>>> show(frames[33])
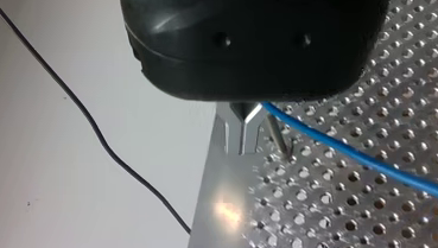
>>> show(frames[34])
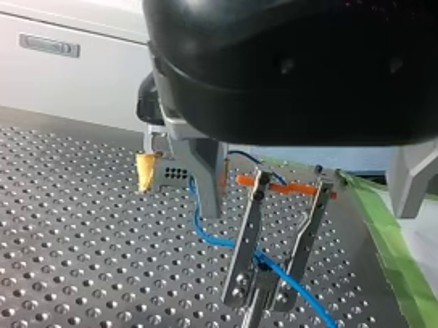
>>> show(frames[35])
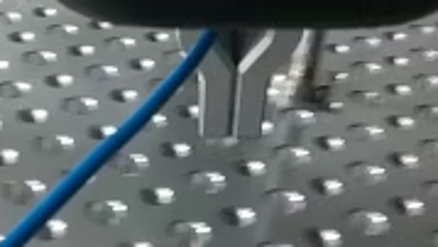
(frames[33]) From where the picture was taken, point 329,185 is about 30.1 cm away.
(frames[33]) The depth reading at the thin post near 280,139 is 29.7 cm.
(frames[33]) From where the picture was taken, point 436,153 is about 28.8 cm away.
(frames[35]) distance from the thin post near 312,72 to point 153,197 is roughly 7.5 cm
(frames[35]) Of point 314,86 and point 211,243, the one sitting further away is point 314,86.
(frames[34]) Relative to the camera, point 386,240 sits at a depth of 51.8 cm.
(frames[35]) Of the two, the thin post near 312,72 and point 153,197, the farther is the thin post near 312,72.
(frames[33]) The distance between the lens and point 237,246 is 30.3 cm.
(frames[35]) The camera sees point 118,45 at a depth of 24.1 cm.
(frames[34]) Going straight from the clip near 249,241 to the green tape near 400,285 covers 30.0 cm.
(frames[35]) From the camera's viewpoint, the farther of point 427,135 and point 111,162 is point 427,135.
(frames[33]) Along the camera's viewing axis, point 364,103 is 32.2 cm out.
